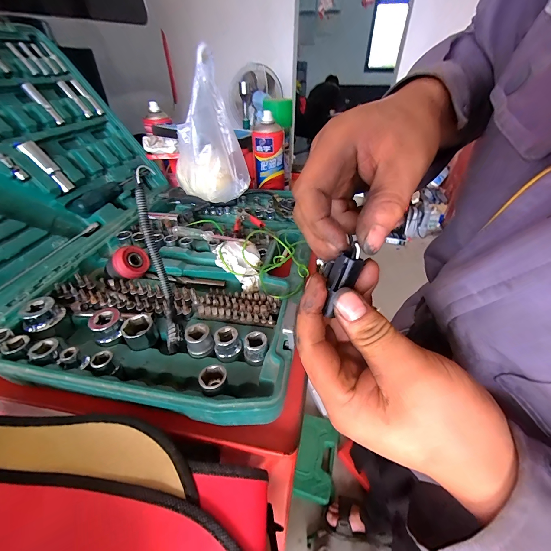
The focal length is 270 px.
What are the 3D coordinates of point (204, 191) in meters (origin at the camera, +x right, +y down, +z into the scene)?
(-0.118, -0.139, 0.452)

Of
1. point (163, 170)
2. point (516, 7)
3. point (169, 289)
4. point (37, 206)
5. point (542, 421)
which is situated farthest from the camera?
point (163, 170)

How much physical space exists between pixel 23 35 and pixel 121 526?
0.676 meters

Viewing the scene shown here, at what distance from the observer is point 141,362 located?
0.912 ft

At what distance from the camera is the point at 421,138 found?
17.2 centimetres

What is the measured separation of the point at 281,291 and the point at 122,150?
1.520ft

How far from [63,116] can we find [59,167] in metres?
0.108

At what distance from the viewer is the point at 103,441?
0.680 feet

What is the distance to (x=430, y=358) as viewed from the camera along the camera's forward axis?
0.144m

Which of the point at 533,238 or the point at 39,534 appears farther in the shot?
the point at 39,534

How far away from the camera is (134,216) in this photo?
48.3cm

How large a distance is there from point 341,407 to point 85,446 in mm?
196

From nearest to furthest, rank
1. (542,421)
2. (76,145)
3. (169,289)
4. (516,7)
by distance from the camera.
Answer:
(542,421) → (516,7) → (169,289) → (76,145)

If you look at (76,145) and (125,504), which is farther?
(76,145)

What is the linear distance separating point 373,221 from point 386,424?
0.370 feet

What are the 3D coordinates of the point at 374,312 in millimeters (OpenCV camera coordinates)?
(59, 22, 162)

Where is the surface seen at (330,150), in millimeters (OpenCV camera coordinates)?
(33, -76, 166)

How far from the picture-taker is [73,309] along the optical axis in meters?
0.332

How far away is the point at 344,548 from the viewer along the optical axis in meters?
0.891

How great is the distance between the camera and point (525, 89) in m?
0.167

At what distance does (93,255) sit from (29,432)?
253mm

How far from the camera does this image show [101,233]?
43.5cm
